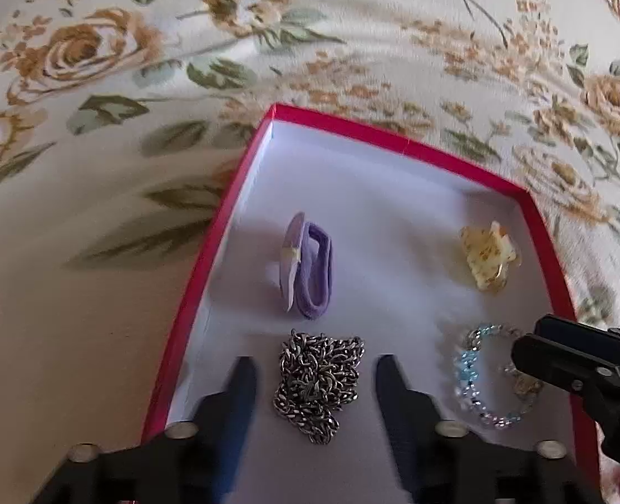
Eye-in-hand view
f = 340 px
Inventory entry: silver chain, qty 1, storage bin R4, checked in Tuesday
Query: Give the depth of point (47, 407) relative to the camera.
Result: Approx. 0.120 m
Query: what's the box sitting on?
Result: It's sitting on fabric with a floral print.
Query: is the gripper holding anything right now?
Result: No, the jaws are open with nothing held between them.
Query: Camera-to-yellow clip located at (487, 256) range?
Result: Approx. 0.201 m
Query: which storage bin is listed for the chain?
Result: The chain is listed in bin R4.
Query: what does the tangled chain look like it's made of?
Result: It looks like silver-coloured metal.
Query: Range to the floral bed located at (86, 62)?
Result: Approx. 0.291 m
